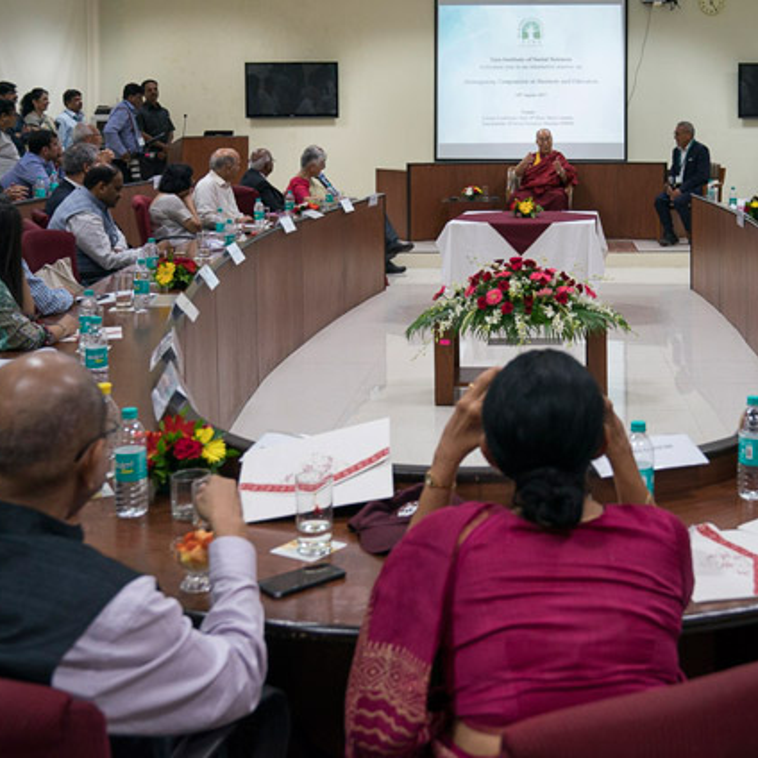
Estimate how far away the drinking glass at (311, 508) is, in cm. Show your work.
Opposite edges: (314, 455), (313, 562)
Physical span ~ 20.9 cm
Apparent span = sqrt((314 - 313)**2 + (562 - 455)**2) = 107 px
Focal length ~ 1250 px
Distance from the camera = focal length * physical span / apparent span = 1250 * 20.9 / 107 = 244.2 cm
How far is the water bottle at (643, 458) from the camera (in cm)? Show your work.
Opposite edges: (634, 420), (653, 496)
Physical span ~ 16.5 cm
Apparent span = sqrt((653 - 634)**2 + (496 - 420)**2) = 78 px
Distance from the camera = focal length * physical span / apparent span = 1250 * 16.5 / 78 = 264.4 cm
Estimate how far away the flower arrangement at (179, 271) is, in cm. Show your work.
Opposite edges: (154, 273), (197, 273)
Physical span ~ 20.0 cm
Apparent span = 197 - 154 = 43 px
Distance from the camera = focal length * physical span / apparent span = 1250 * 20.0 / 43 = 581.4 cm
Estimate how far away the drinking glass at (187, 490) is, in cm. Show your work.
Opposite edges: (194, 468), (176, 520)
Physical span ~ 11.5 cm
Apparent span = sqrt((194 - 176)**2 + (520 - 468)**2) = 55 px
Distance from the camera = focal length * physical span / apparent span = 1250 * 11.5 / 55 = 261.4 cm
